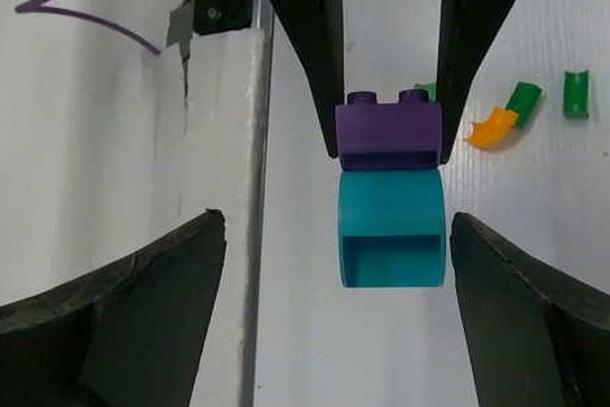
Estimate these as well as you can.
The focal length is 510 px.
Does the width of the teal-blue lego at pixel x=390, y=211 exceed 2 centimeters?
yes

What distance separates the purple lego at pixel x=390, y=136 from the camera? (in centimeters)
15 centimeters.

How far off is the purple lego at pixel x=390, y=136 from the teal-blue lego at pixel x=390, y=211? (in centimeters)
~2 centimeters

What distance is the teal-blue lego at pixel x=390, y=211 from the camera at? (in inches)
6 inches from the camera.

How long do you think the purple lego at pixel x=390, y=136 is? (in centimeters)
3 centimeters end to end.

